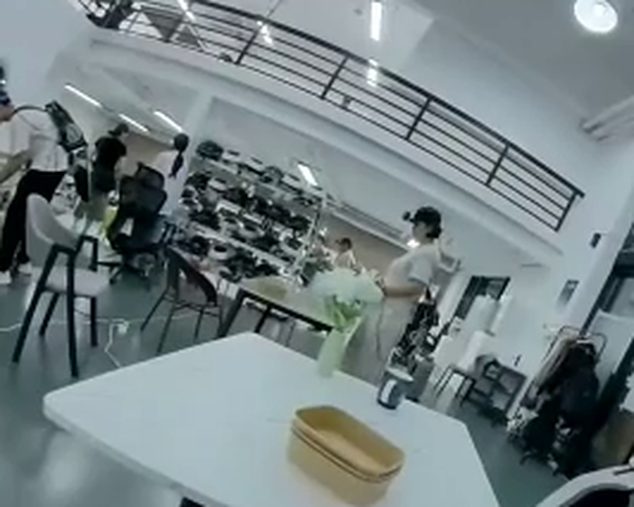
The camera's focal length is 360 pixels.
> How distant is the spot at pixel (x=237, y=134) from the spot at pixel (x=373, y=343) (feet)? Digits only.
13.3
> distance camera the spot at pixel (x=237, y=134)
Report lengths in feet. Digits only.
17.8
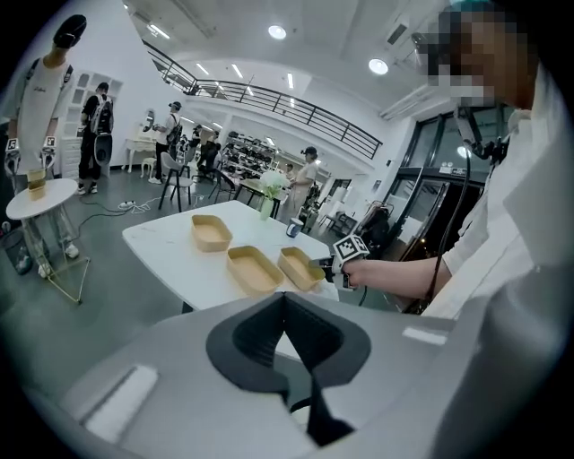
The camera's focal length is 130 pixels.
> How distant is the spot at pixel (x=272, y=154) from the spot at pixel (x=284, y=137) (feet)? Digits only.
2.4
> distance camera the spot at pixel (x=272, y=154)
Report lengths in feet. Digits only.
14.0
